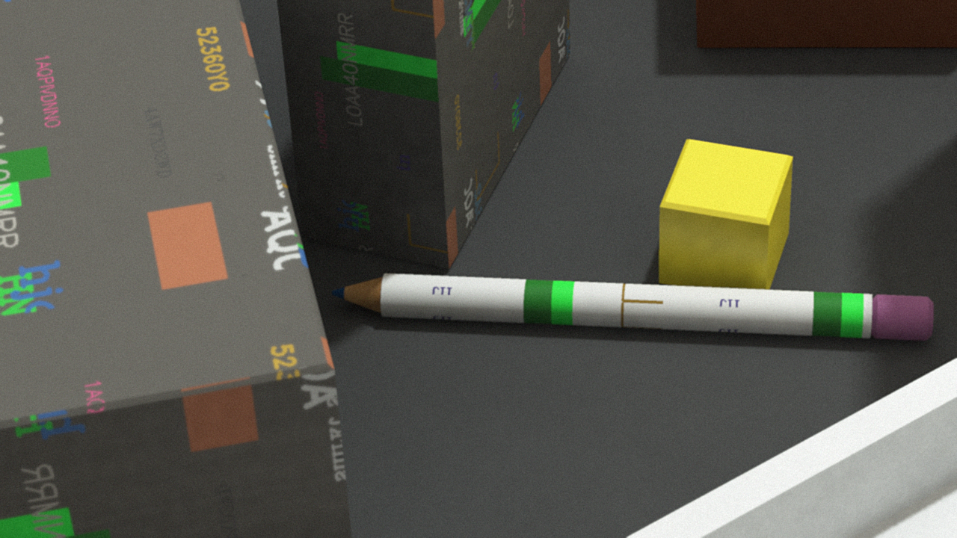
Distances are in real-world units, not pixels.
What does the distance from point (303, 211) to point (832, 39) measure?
0.122 meters

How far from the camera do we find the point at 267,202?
1.327 ft

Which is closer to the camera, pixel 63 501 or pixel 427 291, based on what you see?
pixel 63 501

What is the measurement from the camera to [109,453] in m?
0.378

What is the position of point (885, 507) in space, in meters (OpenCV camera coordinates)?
(0.069, 0.041, 0.439)

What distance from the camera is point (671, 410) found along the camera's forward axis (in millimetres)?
467

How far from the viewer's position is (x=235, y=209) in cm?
40.3

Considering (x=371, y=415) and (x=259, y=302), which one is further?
(x=371, y=415)

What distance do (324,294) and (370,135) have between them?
0.034m

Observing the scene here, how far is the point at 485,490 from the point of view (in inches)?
17.87

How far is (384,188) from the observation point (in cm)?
48.9

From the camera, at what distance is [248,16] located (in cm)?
56.3

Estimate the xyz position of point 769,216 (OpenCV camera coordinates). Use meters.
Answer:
(0.054, -0.010, 0.475)

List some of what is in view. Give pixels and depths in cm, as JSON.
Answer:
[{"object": "pen", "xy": [646, 306], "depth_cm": 47.8}]

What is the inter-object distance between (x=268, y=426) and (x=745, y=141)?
17.4cm

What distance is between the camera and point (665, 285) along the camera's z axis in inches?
18.95

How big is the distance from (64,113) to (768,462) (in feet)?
0.421

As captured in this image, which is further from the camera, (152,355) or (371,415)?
(371,415)
